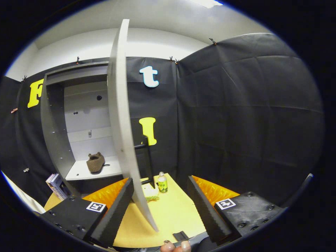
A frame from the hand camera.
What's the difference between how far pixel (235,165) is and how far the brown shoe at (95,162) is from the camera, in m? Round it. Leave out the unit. 0.24
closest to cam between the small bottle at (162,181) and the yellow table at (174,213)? yellow table
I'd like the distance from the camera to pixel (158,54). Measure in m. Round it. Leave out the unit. 1.07
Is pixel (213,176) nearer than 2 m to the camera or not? yes
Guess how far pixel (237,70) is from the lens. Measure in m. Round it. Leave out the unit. 0.61
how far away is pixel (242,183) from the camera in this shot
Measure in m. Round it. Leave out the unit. 0.62
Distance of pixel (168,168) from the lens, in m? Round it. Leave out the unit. 1.23
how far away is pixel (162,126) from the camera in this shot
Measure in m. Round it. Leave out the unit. 1.14
